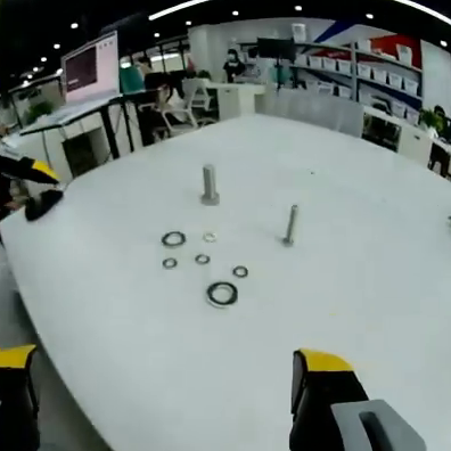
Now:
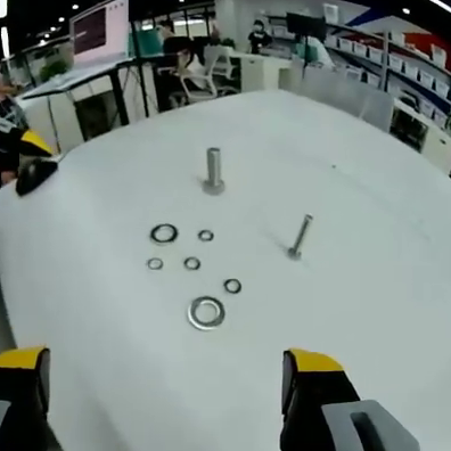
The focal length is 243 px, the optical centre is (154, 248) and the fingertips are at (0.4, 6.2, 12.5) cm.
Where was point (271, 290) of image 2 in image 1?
[273, 272]
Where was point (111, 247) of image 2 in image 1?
[126, 254]
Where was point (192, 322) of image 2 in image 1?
[210, 302]
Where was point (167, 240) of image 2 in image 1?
[178, 244]
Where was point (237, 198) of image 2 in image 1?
[233, 206]
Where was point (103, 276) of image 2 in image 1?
[122, 277]
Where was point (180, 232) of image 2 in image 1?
[187, 237]
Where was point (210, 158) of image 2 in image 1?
[205, 175]
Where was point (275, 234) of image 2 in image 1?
[269, 228]
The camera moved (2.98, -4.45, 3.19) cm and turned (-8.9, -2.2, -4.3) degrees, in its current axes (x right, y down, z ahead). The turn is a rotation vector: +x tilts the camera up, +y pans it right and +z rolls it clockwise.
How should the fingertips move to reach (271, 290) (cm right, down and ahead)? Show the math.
Same point in image 1: (273, 272)
Lens distortion: significant, but it mostly cancels in the depth
Corrected for the turn = (273, 272) rotated by (8.9, 2.2, 4.3) degrees = (283, 244)
Parallax in y = 244 − 290 = -46 px
Pixels from centre = 244 − 248 = -4 px
Depth = (focal length × move down − pixels from centre × move ahead) ÷ parallax = (243 × (-4.45) − (-4) × 3.19) ÷ (-46) = (-1081.35 − (-12.76)) ÷ (-46) = -1068.59 ÷ (-46) = 23.2 cm
Right of the camera ≈ 12.3 cm
Down from the camera ≈ 4.6 cm
Offset = (right, down, depth) − fingertips = (12.3, 4.6, 23.2) − (0.4, 6.2, 12.5) = (11.9, -1.6, 10.7) cm
Between the fingers? no
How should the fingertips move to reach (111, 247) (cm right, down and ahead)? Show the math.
Same point in image 1: (126, 254)
Lens distortion: small
Corrected for the turn = (126, 254) rotated by (8.9, 2.2, 4.3) degrees = (136, 214)
Parallax in y = 214 − 247 = -33 px
Pixels from centre = 214 − 248 = -34 px
Depth = (focal length × move down − pixels from centre × move ahead) ÷ parallax = (243 × (-4.45) − (-34) × 3.19) ÷ (-33) = (-1081.35 − (-108.46)) ÷ (-33) = -972.89 ÷ (-33) = 29.5 cm
Right of the camera = (x − centre x) × depth ÷ focal length = (111 − 154) × 29.5 ÷ 243 = -5.2 cm
Down from the camera = (y − centre y) × depth ÷ focal length = (247 − 248) × 29.5 ÷ 243 = -0.1 cm
Offset = (right, down, depth) − fingertips = (-5.2, -0.1, 29.5) − (0.4, 6.2, 12.5) = (-5.6, -6.3, 17.0) cm
Between the fingers? no
